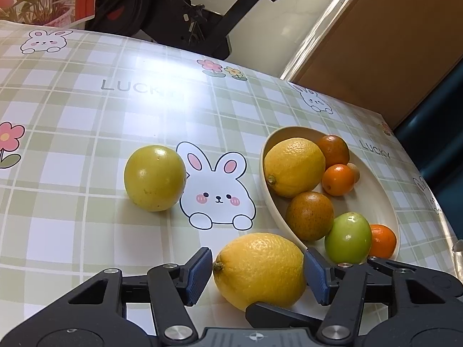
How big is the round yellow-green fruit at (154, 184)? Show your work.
Physical size: about 4.6 cm
Endpoints: (154, 144), (154, 211)
Size in pixels = 211 - 144 = 67 px
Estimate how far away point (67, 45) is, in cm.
24.9
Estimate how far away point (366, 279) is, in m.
0.091
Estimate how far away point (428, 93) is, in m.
0.574
